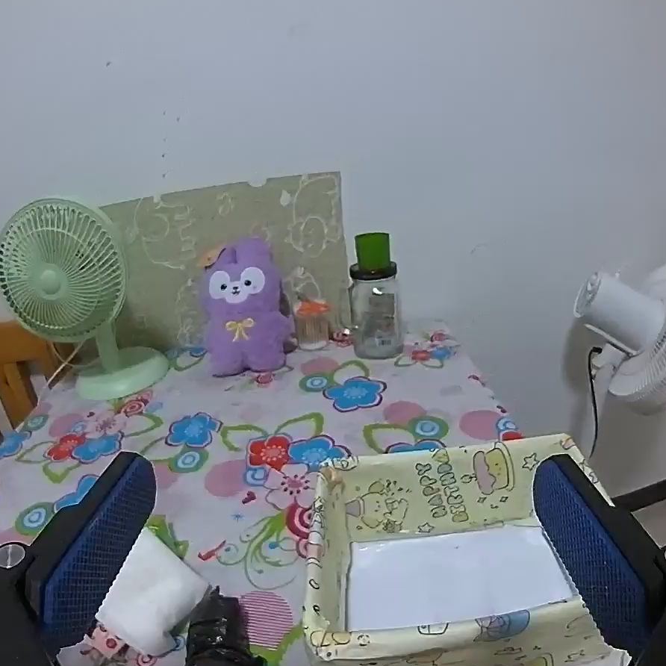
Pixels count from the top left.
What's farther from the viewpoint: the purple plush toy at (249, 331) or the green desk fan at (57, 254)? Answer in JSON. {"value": "purple plush toy"}
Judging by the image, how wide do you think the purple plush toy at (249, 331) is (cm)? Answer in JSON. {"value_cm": 12.0}
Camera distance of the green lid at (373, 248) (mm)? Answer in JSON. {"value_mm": 658}
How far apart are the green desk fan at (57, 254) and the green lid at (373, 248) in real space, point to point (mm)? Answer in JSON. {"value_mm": 447}
